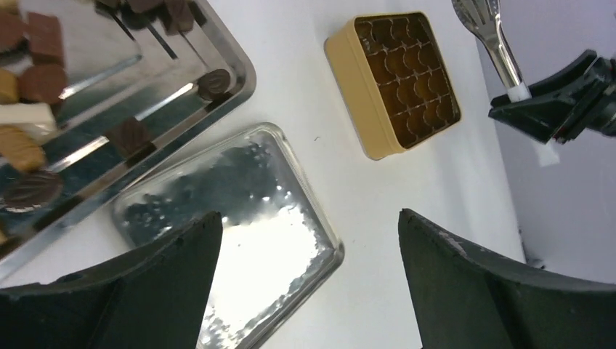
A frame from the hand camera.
Range to the lid near (x=232, y=218)?
A) 30.7 centimeters
B) 85.4 centimeters
C) 18.4 centimeters
D) 51.2 centimeters
Answer:
A
Distance of the point at (x=117, y=251) from camera < 53 centimeters?
A) Yes
B) No
Answer:
A
From where this photo was taken, how far away is the point at (x=209, y=57)?
A) 17.4 centimeters
B) 32.1 centimeters
C) 109.0 centimeters
D) 59.1 centimeters
Answer:
B
